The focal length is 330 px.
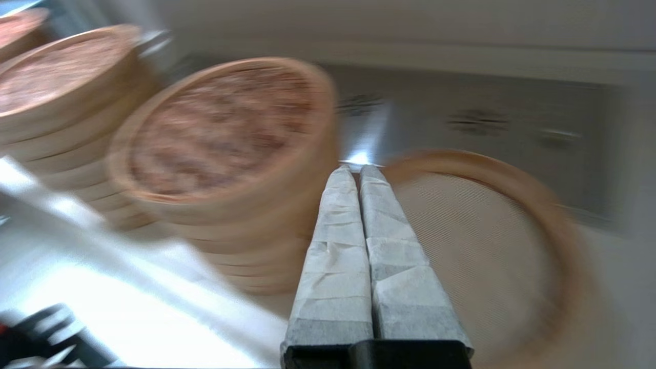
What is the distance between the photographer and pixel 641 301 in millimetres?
392

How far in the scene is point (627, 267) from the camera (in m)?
0.418

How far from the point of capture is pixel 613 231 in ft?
1.473

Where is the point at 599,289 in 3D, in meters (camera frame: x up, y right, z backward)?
(-0.131, 0.340, -0.410)

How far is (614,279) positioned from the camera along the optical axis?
414 millimetres

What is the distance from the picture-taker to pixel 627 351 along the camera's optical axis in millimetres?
367

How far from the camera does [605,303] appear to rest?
0.400 metres

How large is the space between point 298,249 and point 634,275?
1.393 ft

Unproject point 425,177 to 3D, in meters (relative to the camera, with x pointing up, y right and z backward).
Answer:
(0.011, 0.131, -0.452)

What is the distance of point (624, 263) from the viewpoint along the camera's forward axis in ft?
1.383

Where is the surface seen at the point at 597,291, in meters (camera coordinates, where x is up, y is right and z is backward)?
(-0.133, 0.337, -0.409)

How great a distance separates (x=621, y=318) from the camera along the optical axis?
1.269 ft

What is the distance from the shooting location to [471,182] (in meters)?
0.433
